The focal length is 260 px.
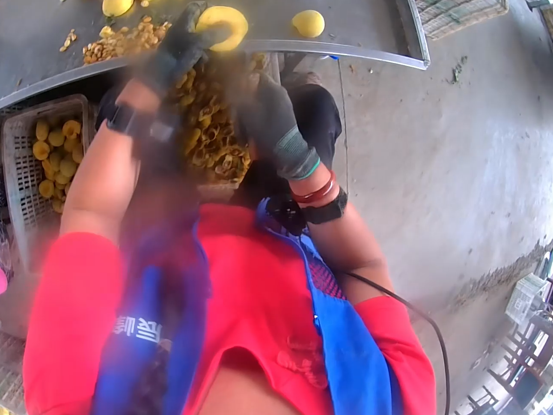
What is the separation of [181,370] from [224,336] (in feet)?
0.19

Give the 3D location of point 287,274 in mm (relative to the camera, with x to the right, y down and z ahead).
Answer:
(13, 78, 299)

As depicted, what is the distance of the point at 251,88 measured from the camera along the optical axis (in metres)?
0.29

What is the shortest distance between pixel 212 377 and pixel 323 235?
0.848 ft

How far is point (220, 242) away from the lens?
1.087ft

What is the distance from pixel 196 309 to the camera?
0.644 ft

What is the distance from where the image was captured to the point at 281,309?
0.25 metres

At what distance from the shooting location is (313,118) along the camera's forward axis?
417 millimetres

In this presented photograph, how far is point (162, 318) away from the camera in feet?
0.59

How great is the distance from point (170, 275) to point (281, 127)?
0.20 meters

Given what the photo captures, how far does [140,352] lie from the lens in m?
0.15

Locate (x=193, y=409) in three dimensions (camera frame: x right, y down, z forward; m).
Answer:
(-0.050, 0.136, 0.131)

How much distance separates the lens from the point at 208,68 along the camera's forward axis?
63.9 centimetres

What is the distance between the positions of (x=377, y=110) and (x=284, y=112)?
807 millimetres

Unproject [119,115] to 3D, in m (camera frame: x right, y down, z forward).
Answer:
(-0.190, -0.115, 0.269)

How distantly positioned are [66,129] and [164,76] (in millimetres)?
667

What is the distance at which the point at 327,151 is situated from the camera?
46.7 centimetres
